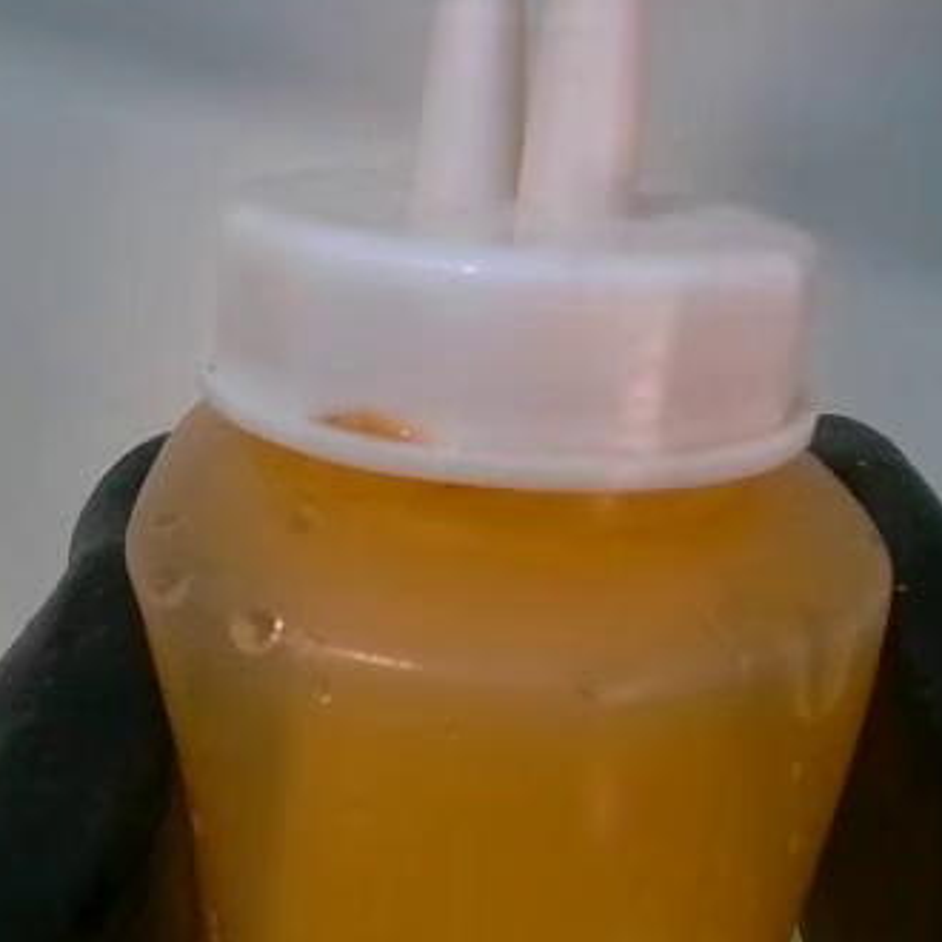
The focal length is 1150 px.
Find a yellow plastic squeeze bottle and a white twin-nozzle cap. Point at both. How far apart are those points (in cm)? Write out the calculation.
Yellow plastic squeeze bottle: pixel (426, 469), depth ≈ 5.8 cm
White twin-nozzle cap: pixel (515, 321), depth ≈ 5.7 cm
Gap in the image plane ≈ 0.9 cm
Depth gap = 5.8 - 5.7 = 0.1 cm
Distance = sqrt(gap in the image plane^2 + depth gap^2) = sqrt(0.9^2 + 0.1^2) = 0.9 cm
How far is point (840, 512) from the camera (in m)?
0.066
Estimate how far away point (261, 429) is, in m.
0.062
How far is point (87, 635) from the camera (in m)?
0.062
